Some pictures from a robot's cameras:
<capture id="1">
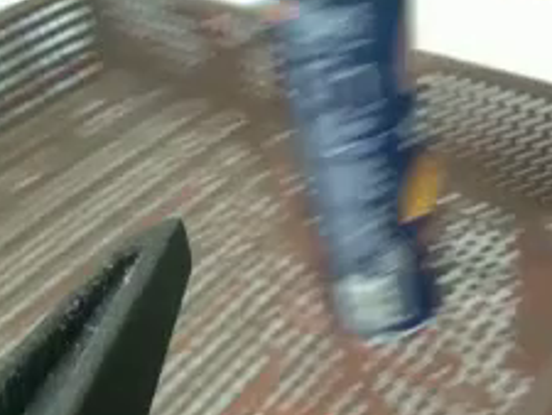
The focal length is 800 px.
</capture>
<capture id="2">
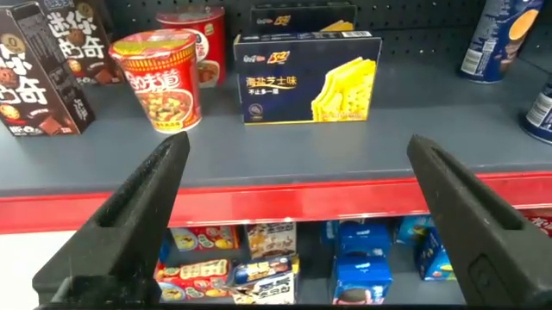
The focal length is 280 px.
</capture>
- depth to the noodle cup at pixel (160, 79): 30.1 centimeters.
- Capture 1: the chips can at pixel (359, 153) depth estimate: 37.0 centimeters.
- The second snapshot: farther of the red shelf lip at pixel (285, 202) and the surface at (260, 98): The surface at (260, 98).
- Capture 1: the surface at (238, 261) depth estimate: 55.8 centimeters.
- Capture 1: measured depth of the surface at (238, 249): 56.6 centimeters.
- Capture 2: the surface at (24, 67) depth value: 30.5 centimeters.
